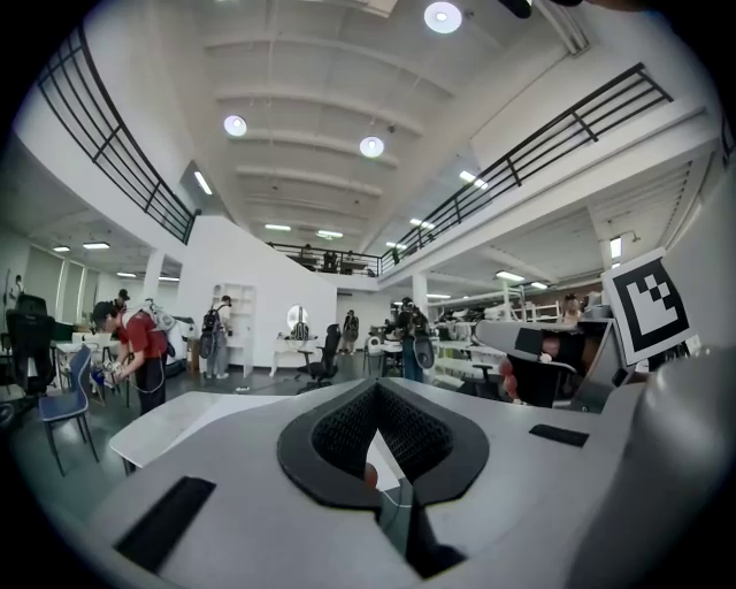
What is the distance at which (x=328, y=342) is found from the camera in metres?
2.38

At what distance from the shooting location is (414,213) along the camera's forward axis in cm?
612.3

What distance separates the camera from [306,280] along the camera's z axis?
11.942ft

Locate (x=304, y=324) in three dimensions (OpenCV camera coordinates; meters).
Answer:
(-1.309, 0.585, 3.170)

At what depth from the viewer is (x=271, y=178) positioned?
4.43m

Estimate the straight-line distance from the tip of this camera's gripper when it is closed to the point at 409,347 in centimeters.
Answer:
234.7

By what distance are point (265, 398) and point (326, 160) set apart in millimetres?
5659

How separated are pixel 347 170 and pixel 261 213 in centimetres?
392.1

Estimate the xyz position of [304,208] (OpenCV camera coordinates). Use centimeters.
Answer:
(-260.0, -325.6, 596.8)

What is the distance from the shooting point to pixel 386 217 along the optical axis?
17.670 ft

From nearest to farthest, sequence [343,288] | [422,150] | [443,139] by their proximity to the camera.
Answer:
[443,139], [422,150], [343,288]

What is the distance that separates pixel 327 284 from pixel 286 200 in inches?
162.42

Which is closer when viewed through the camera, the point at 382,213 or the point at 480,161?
the point at 480,161

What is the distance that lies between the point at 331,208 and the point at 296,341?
5.06m

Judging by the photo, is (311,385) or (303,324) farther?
(303,324)

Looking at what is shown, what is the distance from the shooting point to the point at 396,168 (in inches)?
180.33

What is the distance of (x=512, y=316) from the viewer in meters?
1.96

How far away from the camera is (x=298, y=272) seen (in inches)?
141.21

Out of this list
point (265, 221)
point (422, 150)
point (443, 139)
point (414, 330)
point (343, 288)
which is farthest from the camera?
point (265, 221)

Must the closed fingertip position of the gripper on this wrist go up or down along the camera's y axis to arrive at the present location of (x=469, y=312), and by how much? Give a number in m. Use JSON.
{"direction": "down", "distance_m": 0.223}

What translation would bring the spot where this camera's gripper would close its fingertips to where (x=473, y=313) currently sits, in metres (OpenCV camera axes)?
(1.507, 0.235, 2.299)

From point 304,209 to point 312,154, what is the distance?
2373mm

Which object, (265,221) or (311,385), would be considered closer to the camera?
(311,385)

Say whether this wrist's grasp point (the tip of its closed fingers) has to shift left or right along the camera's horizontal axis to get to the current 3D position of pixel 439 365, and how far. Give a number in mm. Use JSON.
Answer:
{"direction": "right", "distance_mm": 1392}

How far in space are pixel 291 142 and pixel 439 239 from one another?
4469 millimetres

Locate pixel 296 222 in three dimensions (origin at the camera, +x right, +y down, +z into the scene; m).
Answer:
(-3.156, -2.966, 6.539)

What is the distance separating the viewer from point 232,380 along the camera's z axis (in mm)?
2261
